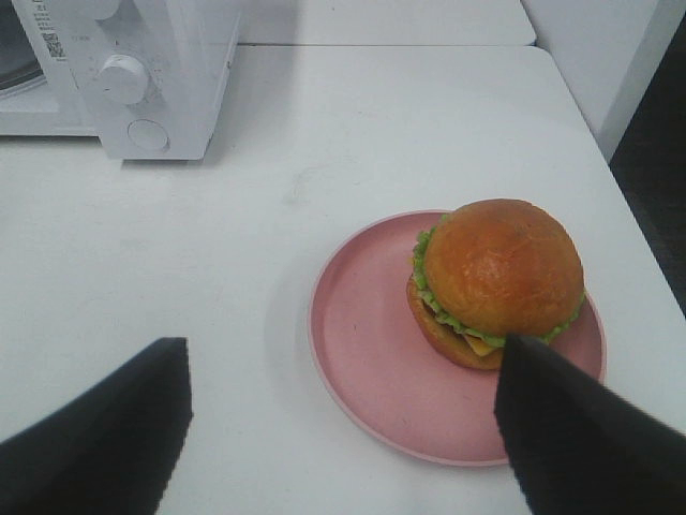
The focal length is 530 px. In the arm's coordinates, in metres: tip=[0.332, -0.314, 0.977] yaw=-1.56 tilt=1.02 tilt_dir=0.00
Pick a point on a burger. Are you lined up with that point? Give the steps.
Burger: pixel (498, 279)
Spot straight below the gripper: below the image
Error right in the image ≈ 0.103 m
Error up in the image ≈ 0.131 m
Image right, in the arm's axes = (cos(yaw), sin(yaw)) = (cos(-1.56), sin(-1.56)) = (0.011, -1.000)
Image up, in the arm's axes = (-sin(yaw), cos(yaw)) = (1.000, 0.011)
Move = error right * image right + error up * image up = 0.103 * (0.011, -1.000) + 0.131 * (1.000, 0.011) = (0.132, -0.102) m
Target = tip + move = (0.332, -0.314) + (0.132, -0.102) = (0.464, -0.416) m
Length of the move = sqrt(0.132^2 + (-0.102)^2) = 0.167 m
Lined up (within 0.02 m)? 0.167 >= 0.02, so no
